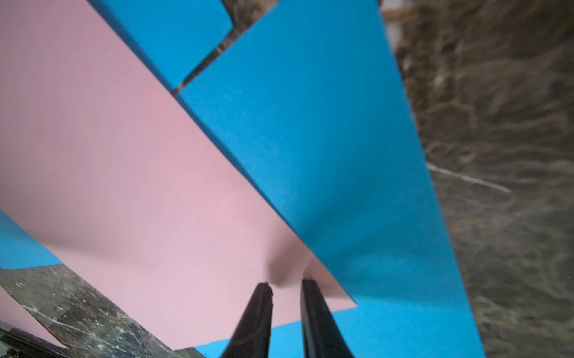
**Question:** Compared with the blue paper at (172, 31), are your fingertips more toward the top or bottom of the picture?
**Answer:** bottom

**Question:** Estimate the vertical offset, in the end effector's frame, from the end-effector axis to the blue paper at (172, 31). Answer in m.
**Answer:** up 0.097 metres

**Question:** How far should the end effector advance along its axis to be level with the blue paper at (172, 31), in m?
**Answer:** 0.007 metres

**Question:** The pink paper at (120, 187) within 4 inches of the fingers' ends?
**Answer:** yes

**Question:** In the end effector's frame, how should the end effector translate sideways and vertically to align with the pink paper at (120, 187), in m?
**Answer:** left 0.074 metres, up 0.044 metres

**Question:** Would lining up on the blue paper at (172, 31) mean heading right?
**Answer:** no

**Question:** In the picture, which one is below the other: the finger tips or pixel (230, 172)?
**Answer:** the finger tips

